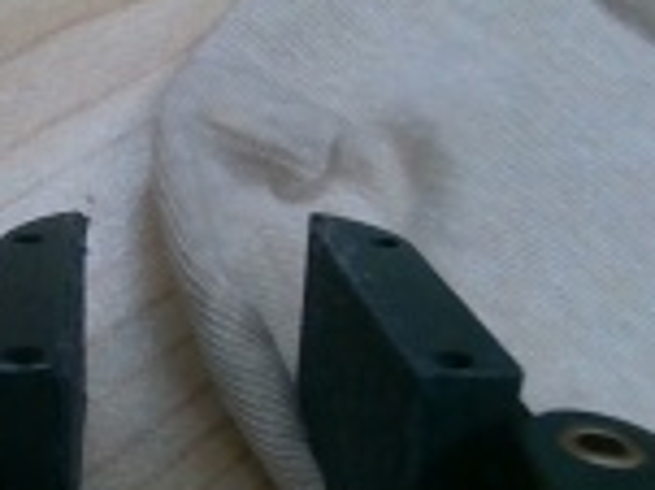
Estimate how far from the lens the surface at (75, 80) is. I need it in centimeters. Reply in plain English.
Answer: The z-distance from the camera to the surface at (75, 80) is 12.9 centimeters.
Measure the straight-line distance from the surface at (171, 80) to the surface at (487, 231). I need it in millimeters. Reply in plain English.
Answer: Between the surface at (171, 80) and the surface at (487, 231), the distance is 48 millimeters.
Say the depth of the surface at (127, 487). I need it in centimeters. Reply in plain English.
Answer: Seen from the camera, the surface at (127, 487) lies at a depth of 10.3 centimeters.
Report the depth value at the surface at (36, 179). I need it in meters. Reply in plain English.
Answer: Along the camera's viewing axis, the surface at (36, 179) is 0.119 meters out.
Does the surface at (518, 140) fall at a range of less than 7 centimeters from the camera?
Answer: no
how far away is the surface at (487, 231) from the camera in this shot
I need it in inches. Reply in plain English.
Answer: The camera is separated from the surface at (487, 231) by 4.6 inches.
